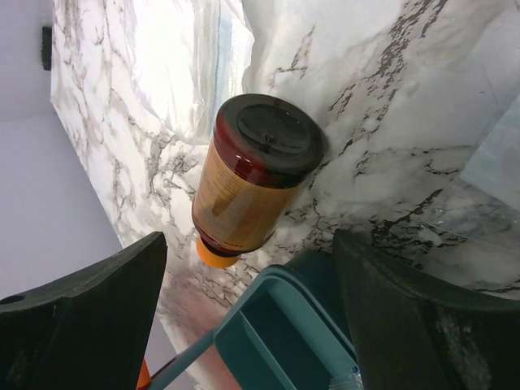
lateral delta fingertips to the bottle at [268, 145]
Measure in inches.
right by 0.3 in
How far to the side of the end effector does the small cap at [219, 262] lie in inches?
left by 0.7 in
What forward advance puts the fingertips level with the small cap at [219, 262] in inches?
0.3 in
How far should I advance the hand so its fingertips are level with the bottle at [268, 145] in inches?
0.4 in
